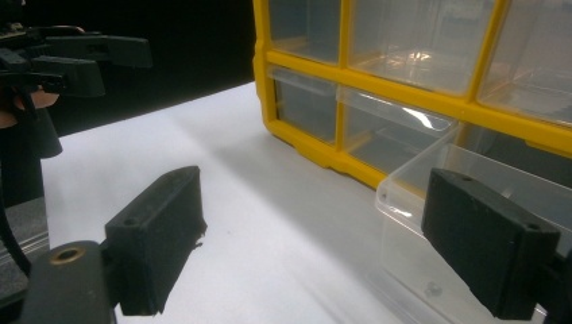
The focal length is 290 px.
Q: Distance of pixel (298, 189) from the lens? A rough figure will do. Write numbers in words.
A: thirty-two centimetres
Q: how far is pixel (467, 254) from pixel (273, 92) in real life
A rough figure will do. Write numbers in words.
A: thirty-four centimetres
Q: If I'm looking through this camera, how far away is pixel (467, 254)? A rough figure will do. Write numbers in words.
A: eight centimetres
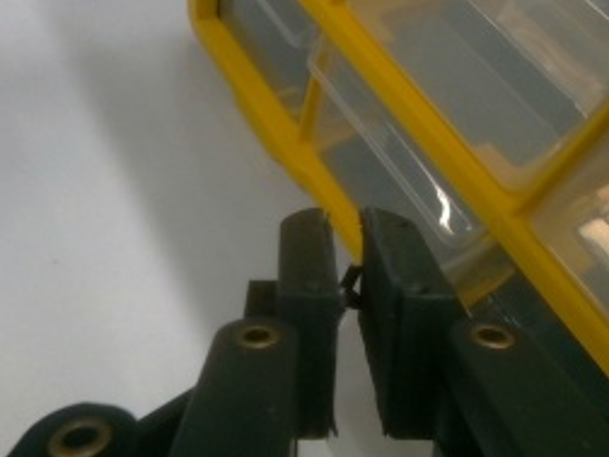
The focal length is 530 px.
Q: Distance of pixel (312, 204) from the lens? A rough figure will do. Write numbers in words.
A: thirty-two centimetres
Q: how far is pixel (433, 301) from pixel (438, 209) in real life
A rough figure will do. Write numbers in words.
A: fourteen centimetres
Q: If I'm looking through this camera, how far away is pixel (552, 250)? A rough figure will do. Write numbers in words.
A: eighteen centimetres
